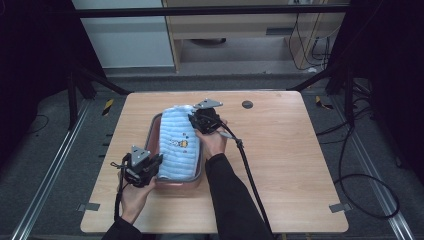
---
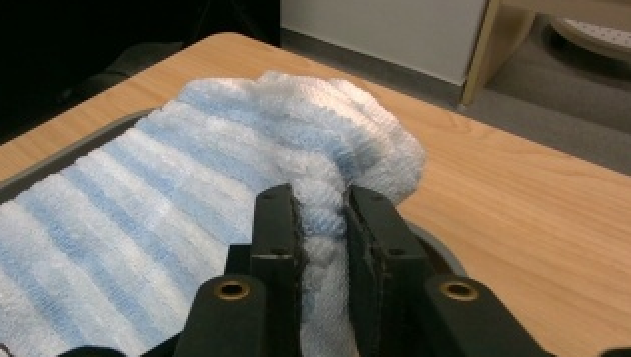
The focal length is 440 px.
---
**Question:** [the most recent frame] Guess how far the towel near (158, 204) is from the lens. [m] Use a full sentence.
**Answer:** The range from the camera to the towel near (158, 204) is 0.138 m.

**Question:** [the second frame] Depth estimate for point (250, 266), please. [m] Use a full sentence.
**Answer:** The camera's distance to point (250, 266) comes out to 0.075 m.

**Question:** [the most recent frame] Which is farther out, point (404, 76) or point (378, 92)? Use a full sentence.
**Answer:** Between point (404, 76) and point (378, 92), the one lying at greater depth is point (404, 76).

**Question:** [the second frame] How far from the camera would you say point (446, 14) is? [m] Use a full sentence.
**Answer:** Along the camera's viewing axis, point (446, 14) is 1.265 m out.

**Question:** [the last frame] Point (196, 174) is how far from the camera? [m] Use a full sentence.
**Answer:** In camera coordinates, point (196, 174) has a depth of 0.147 m.

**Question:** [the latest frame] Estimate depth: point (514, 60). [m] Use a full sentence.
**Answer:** In camera coordinates, point (514, 60) has a depth of 1.593 m.

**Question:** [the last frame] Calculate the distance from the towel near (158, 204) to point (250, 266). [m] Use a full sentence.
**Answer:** In the real scene, the towel near (158, 204) and point (250, 266) are separated by 0.075 m, point to point.

